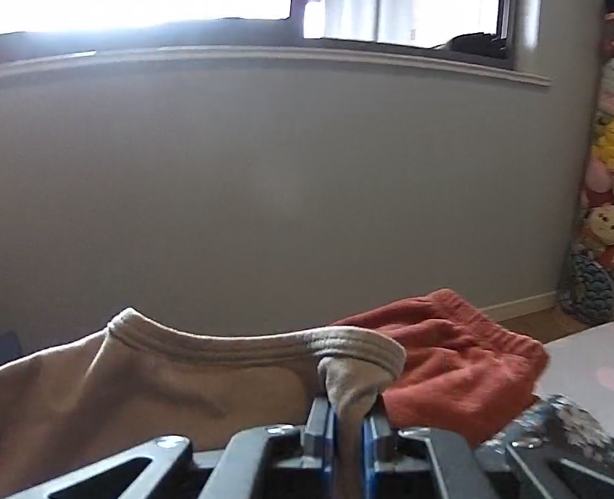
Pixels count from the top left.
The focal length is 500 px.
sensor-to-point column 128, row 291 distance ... 1.24 m
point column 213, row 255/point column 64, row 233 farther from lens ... Point column 213, row 255
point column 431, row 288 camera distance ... 1.62 m
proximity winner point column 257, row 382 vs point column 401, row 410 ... Point column 257, row 382
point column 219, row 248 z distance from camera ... 1.30 m
